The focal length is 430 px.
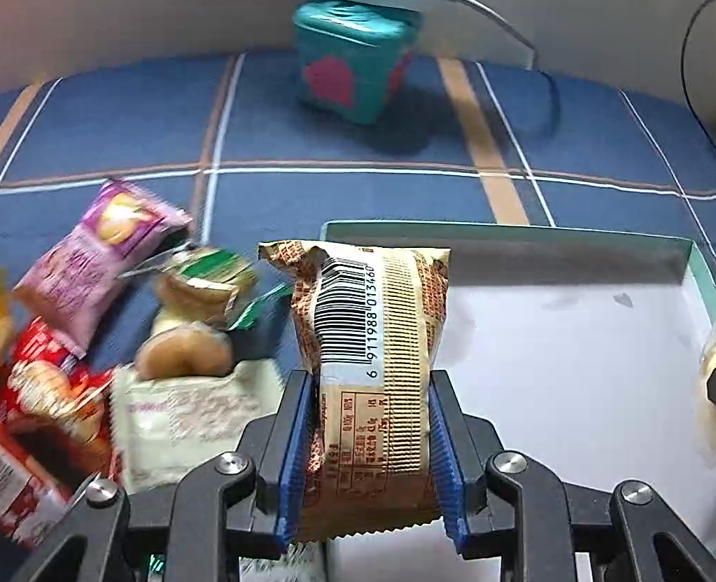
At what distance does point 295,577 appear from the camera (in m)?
0.148

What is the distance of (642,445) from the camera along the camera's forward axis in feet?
0.704

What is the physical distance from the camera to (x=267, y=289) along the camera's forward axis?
0.241m

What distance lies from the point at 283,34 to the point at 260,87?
0.229 feet

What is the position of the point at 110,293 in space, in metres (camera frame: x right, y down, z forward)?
(-0.138, 0.003, 0.212)

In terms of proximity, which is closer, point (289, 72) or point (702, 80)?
point (289, 72)

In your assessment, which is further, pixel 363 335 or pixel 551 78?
pixel 551 78

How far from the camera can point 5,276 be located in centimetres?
22.2

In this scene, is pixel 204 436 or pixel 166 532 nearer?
pixel 166 532

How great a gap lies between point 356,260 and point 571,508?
9.0cm

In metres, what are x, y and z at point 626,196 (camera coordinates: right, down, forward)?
(0.237, -0.081, 0.319)

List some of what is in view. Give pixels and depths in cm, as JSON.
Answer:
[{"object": "tan wafer packet", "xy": [372, 386], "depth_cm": 10.9}, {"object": "white tray", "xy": [576, 386], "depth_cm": 23.0}, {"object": "blue plaid bedsheet", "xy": [366, 142], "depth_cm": 30.7}]

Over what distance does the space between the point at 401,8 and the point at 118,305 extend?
0.881 feet

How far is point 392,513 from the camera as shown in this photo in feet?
0.361

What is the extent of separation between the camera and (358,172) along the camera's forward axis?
291mm

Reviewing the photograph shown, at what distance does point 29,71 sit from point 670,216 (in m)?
0.653

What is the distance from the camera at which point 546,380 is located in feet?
0.755

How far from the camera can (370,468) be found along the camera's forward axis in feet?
0.340
